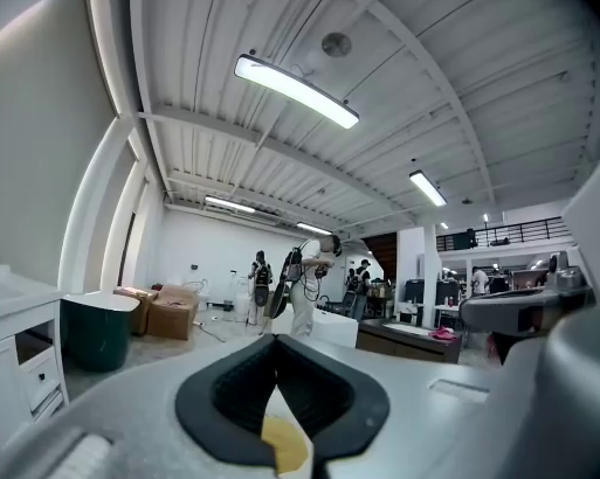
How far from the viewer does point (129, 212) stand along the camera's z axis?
1846 mm

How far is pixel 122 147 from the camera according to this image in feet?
4.19

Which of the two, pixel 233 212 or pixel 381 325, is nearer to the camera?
pixel 381 325

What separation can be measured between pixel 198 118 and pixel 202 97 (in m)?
0.27

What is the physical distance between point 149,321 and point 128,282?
4.251ft

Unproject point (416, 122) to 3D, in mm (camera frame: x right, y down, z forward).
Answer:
(1386, -1363, 1735)

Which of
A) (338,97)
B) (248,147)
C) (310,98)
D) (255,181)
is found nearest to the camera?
(310,98)

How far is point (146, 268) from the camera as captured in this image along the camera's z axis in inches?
115.02

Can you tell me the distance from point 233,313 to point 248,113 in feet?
12.90

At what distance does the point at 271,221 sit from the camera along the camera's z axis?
4.70 metres

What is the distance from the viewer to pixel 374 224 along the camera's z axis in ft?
15.55

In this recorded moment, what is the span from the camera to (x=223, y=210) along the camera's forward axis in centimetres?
423.1

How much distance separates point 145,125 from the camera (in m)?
1.61

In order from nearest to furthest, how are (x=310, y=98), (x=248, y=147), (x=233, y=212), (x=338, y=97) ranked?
(x=310, y=98) → (x=338, y=97) → (x=248, y=147) → (x=233, y=212)

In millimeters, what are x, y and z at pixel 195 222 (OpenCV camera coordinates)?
(-2633, -470, 4053)

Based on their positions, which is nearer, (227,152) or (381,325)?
(381,325)

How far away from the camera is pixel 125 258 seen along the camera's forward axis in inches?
88.58

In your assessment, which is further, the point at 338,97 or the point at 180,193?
the point at 180,193

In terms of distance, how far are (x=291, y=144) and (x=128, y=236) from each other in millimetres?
3197

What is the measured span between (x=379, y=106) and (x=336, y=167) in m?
1.19

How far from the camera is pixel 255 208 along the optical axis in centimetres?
423.6

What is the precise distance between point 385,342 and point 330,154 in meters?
2.38

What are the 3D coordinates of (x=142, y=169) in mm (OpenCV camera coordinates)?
(-2335, -1122, 1989)
